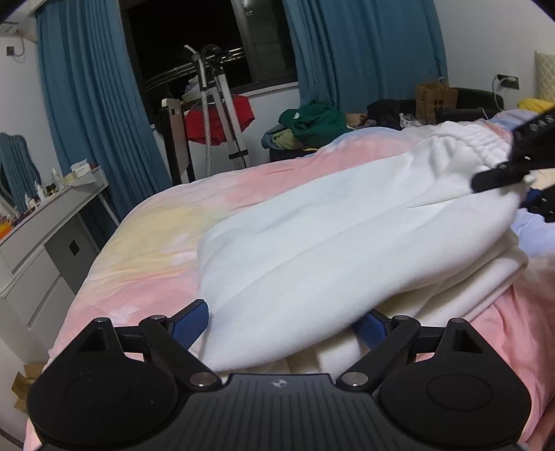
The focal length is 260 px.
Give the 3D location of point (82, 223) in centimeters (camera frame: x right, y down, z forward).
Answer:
(-174.9, -15.3, 187.1)

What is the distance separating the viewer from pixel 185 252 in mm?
408

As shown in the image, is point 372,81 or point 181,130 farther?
point 372,81

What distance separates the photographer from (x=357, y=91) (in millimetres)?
1801

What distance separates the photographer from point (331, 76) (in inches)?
67.09

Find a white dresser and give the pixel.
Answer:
(38,239)

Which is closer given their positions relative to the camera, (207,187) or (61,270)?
(207,187)

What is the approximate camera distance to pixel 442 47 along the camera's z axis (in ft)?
5.43

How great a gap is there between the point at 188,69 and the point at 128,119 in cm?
78.6

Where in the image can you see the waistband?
(465, 138)

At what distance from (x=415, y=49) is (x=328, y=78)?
0.99 m

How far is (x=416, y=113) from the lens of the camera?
1.88m

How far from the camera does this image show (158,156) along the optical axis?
73.88 inches

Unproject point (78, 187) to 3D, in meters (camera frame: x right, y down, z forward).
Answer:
(-1.332, -0.361, 1.360)

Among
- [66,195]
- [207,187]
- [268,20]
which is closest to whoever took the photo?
[207,187]

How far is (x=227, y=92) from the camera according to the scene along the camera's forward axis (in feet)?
3.84

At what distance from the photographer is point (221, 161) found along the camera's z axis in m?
1.87

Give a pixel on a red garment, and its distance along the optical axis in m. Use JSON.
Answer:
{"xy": [217, 117], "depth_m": 1.419}

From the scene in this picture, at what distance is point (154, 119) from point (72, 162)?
35.05 inches

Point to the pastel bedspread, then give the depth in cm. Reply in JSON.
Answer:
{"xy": [156, 249], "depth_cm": 43.0}

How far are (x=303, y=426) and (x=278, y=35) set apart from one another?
2411 millimetres
